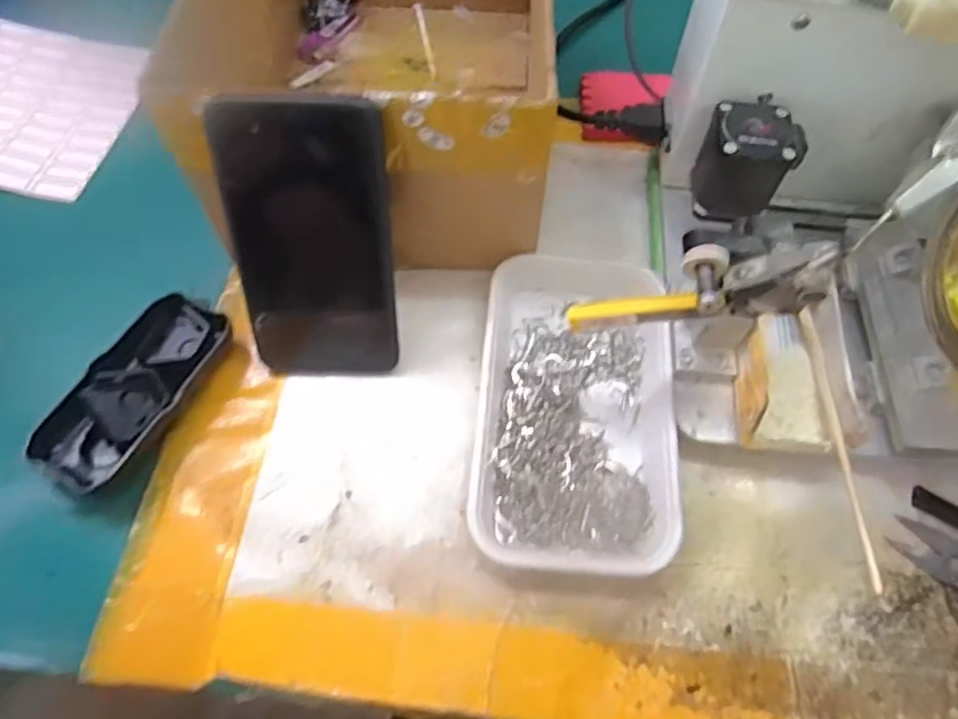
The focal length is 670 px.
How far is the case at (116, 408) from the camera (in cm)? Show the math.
Edge pixels: (211, 309), (53, 483)
True size ≈ 12.4 cm
Apparent size = sqrt((211 - 53)^2 + (483 - 309)^2) = 235 px
Distance = focal length * true size / apparent size = 670 * 12.4 / 235 = 35.4 cm
